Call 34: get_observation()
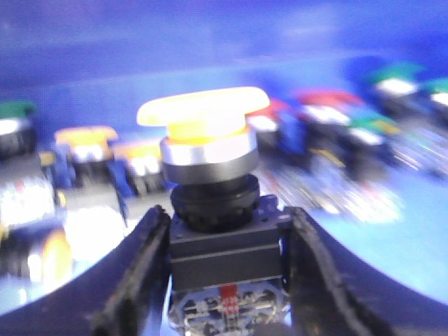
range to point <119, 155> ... 226 millimeters
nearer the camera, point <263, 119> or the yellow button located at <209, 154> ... The yellow button located at <209, 154>
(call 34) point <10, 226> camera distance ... 216 millimeters
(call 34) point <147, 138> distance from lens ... 252 millimeters
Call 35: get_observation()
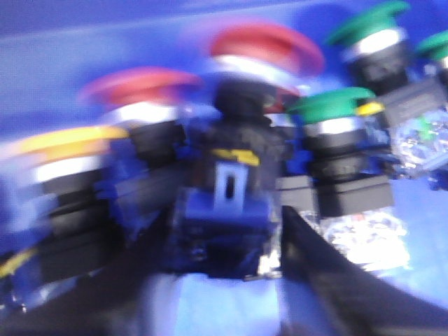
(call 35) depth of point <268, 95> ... 114 millimeters
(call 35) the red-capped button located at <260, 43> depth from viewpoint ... 113 millimeters
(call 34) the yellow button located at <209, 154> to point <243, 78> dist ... 179 millimeters
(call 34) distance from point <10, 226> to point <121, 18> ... 142 millimeters
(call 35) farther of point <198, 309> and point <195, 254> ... Point <198, 309>
